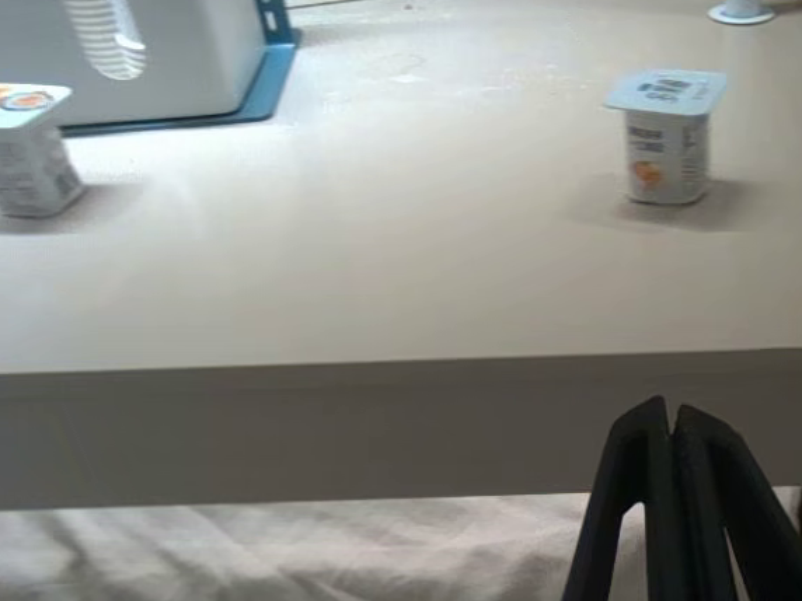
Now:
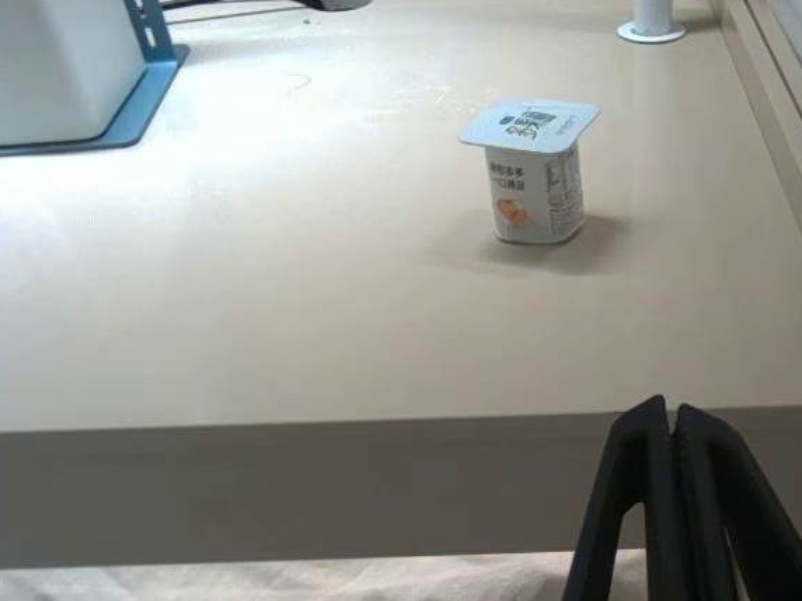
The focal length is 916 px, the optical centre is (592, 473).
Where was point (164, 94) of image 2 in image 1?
[287, 73]
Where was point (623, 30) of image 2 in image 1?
[714, 12]
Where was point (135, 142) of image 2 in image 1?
[268, 116]
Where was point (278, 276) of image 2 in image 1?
[429, 233]
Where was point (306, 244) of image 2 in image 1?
[449, 205]
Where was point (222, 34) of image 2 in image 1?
[329, 19]
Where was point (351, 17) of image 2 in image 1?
[449, 3]
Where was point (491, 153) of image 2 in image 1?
[632, 117]
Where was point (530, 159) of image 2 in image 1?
[671, 121]
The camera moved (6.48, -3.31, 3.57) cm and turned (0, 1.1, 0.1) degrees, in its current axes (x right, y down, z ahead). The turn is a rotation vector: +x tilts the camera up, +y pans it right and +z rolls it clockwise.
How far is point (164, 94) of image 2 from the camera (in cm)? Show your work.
Same point in image 1: (287, 73)
Lens distortion: small
Without the rotation = (287, 73) rotated by (0, -1.1, -0.1) degrees = (267, 71)
Disparity in x = 267 - 164 = 103 px
Pixels from centre = 267 - 592 = -325 px
Depth = (focal length × move right - pixels from centre × move ahead) / disparity = (916 × 6.48 - (-325) × 3.57) / 103 = (5935.68 - (-1160.25)) / 103 = 7095.93 / 103 = 68.9 cm
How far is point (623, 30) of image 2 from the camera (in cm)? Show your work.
Same point in image 1: (714, 12)
Lens distortion: small
Without the rotation = (714, 12) rotated by (0, -1.1, -0.1) degrees = (695, 13)
Disparity in x = 695 - 623 = 72 px
Pixels from centre = 695 - 592 = 103 px
Depth = (focal length × move right - pixels from centre × move ahead) / disparity = (916 × 6.48 - 103 × 3.57) / 72 = (5935.68 - 367.71) / 72 = 5567.97 / 72 = 77.3 cm
